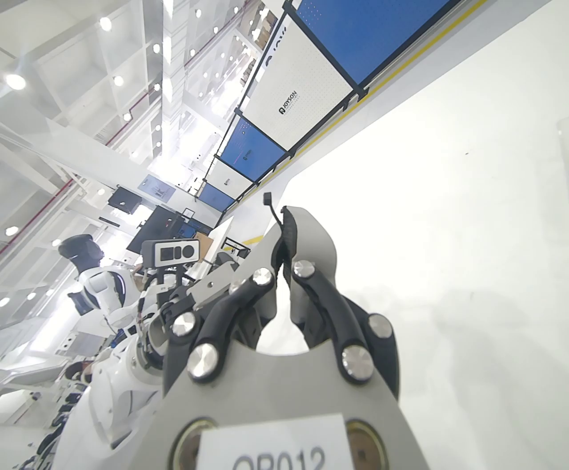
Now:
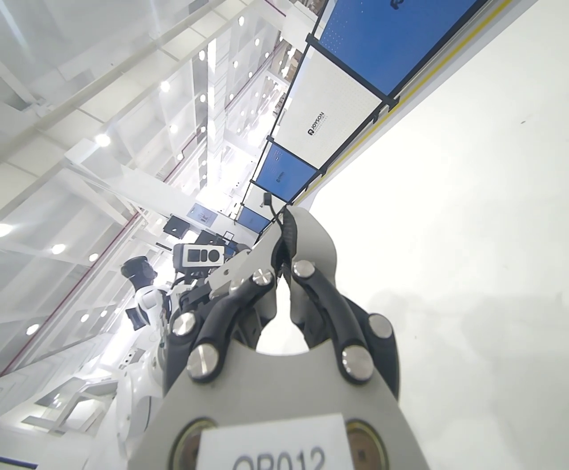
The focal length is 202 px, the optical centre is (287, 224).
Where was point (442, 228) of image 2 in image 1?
[403, 234]
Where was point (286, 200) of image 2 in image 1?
[252, 180]
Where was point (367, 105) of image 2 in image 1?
[339, 91]
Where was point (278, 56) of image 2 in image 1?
[249, 14]
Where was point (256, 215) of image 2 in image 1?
[219, 192]
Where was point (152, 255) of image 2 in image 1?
[94, 230]
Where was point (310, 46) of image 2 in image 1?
[287, 15]
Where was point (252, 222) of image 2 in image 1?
[215, 200]
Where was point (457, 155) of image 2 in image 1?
[419, 172]
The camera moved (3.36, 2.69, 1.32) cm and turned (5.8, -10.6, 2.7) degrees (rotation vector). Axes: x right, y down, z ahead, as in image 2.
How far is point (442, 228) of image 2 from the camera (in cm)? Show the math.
Same point in image 1: (403, 234)
Lens distortion: small
Corrected for the turn = (403, 234) rotated by (-5.8, 10.6, -2.7) degrees = (462, 250)
Shift in y = 250 − 228 = 22 px
Pixels from centre = 250 − 224 = 26 px
Depth = (focal length × move down − pixels from centre × move ahead) / shift = (202 × 2.69 − 26 × 1.32) / 22 = (543.38 − 34.32) / 22 = 509.06 / 22 = 23.1 cm
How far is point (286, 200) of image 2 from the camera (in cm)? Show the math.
Same point in image 1: (252, 180)
Lens distortion: small
Corrected for the turn = (252, 180) rotated by (-5.8, 10.6, -2.7) degrees = (289, 202)
Shift in x = 289 − 286 = 3 px, too small to triangulate
Estimated depth ≈ 411.8 cm
